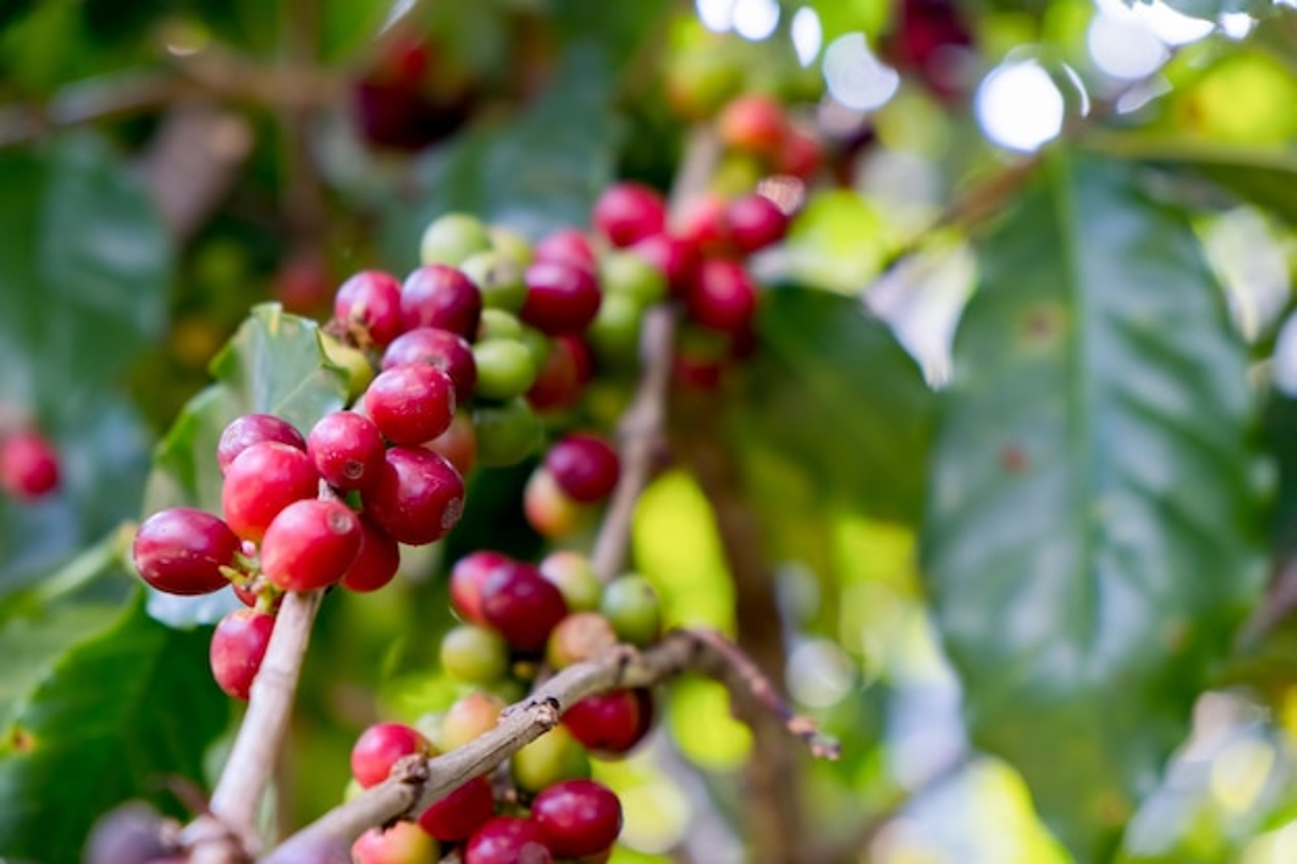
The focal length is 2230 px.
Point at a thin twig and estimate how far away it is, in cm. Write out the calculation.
Position in the image: (529, 726)
Opposite edges: (293, 838), (719, 639)
Apparent size = √((719 - 293)² + (838 - 639)²) = 470 px
Physical size ≈ 6.1 cm
Depth = focal length · physical size / apparent size = 2230 · 6.1 / 470 = 28.9 cm
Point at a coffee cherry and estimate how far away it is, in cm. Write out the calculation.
Position in the image: (185, 552)
Opposite edges: (131, 548), (237, 556)
Apparent size = √((237 - 131)² + (556 - 548)²) = 106 px
Physical size ≈ 1.5 cm
Depth = focal length · physical size / apparent size = 2230 · 1.5 / 106 = 31.6 cm
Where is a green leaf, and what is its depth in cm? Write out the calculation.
Position in the image: (241, 388)
Opposite edges: (150, 608), (299, 318)
Apparent size = √((299 - 150)² + (608 - 318)²) = 326 px
Physical size ≈ 5.3 cm
Depth = focal length · physical size / apparent size = 2230 · 5.3 / 326 = 36.3 cm
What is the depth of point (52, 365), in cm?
53.5
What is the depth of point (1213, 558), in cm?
44.7
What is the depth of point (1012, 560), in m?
0.454
